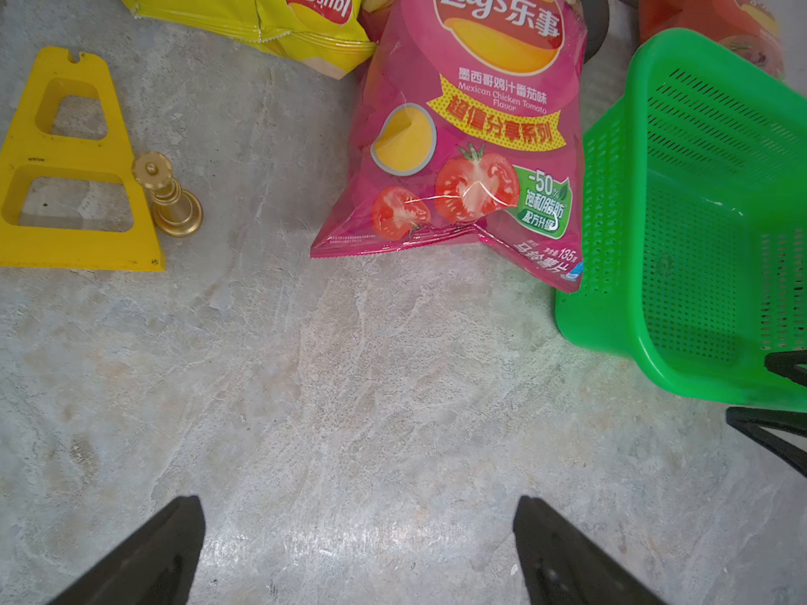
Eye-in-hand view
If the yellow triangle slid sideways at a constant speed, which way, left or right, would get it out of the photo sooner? Left
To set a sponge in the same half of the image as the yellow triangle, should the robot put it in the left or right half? Left
